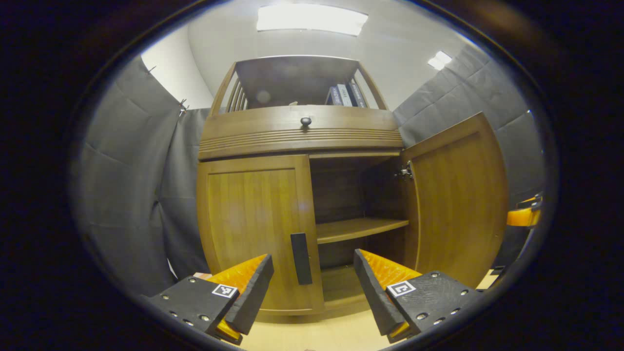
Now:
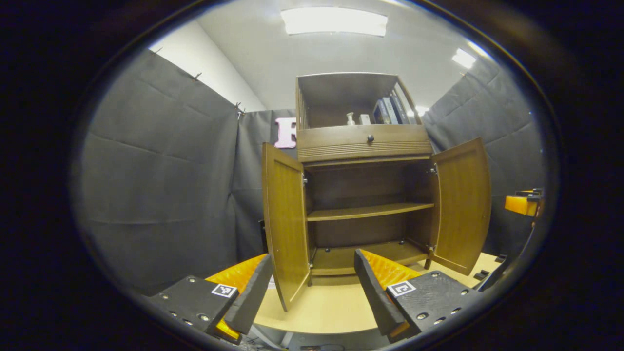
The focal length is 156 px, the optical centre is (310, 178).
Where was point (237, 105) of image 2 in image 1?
[181, 102]
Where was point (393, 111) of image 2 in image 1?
[349, 99]
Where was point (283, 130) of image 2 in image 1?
hidden
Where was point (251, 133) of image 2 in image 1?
[188, 132]
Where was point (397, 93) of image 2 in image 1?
[357, 81]
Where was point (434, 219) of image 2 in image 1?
[408, 243]
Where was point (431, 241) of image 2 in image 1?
hidden
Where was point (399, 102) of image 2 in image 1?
[357, 89]
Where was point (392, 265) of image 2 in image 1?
on the gripper
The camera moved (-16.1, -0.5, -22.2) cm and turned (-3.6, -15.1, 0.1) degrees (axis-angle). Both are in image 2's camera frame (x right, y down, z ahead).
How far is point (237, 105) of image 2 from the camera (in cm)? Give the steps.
Same point in image 1: (181, 102)
Lens distortion: too large to triangulate
Depth ≈ 135.5 cm
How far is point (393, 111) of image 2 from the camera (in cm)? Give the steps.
Same point in image 1: (349, 99)
Lens distortion: too large to triangulate
Depth ≈ 73.3 cm
